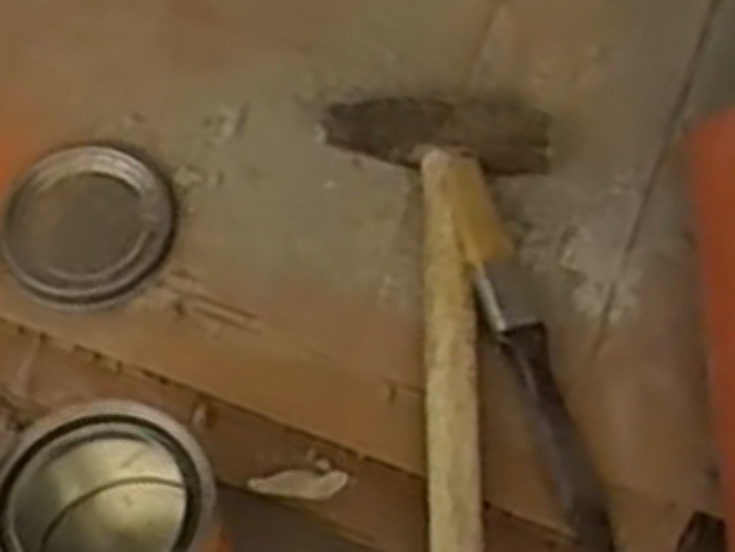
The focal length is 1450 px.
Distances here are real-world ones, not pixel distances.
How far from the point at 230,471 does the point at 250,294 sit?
0.07 meters

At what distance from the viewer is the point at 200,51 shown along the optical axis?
668mm

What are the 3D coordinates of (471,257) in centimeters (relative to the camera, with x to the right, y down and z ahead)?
(4.3, -0.7, 59.5)

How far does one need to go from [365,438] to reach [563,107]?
0.594 feet

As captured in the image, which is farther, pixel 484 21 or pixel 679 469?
pixel 484 21

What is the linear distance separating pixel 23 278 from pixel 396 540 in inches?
7.71

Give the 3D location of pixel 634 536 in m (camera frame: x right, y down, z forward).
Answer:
(0.108, 0.105, 0.579)

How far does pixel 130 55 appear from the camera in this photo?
667mm

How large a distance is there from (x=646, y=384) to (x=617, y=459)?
34mm

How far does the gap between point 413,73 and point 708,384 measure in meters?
0.20

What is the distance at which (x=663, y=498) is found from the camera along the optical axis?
58.1 cm

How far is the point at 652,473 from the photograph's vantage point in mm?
584

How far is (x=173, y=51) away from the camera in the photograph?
2.191 ft

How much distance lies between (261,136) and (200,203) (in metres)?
0.04

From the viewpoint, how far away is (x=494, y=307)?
0.59 metres

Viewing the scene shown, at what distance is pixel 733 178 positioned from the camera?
57.3 centimetres

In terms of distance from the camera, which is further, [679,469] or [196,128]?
[196,128]

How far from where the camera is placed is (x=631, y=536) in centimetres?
58.0

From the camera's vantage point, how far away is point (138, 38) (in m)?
0.67

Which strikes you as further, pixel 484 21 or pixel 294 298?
pixel 484 21

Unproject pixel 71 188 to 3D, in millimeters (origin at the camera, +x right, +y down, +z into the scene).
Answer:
(-127, -37, 628)
